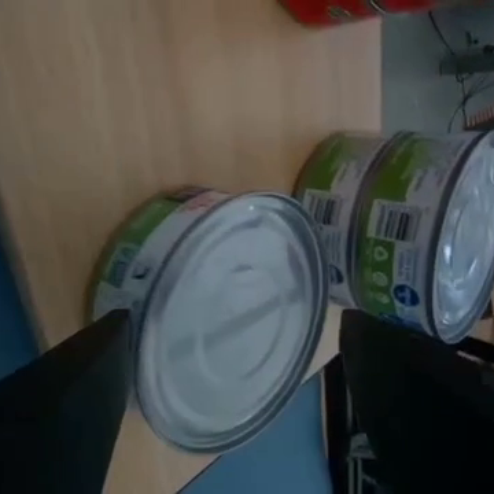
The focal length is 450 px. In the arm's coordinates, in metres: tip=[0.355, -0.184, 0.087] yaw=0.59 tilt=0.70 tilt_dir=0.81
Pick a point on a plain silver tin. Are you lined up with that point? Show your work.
Plain silver tin: pixel (218, 316)
Spot straight below the gripper: (197, 307)
Offset right in the picture ≈ 0.008 m
Offset up in the picture ≈ -0.004 m
Picture right, in the arm's axes = (cos(yaw), sin(yaw)) = (cos(0.59), sin(0.59)) = (0.831, 0.556)
Picture up, in the arm's axes = (-sin(yaw), cos(yaw)) = (-0.556, 0.831)
Move = offset right × picture right + offset up × picture up = 0.008 × (0.831, 0.556) + (-0.004) × (-0.556, 0.831) = (0.009, 0.001) m
Goal = tip + move = (0.355, -0.184) + (0.009, 0.001) = (0.364, -0.183) m
Length of the move = √(0.009² + 0.001²) = 0.009 m
Lined up (within 0.02 m)? 0.009 < 0.02, so yes
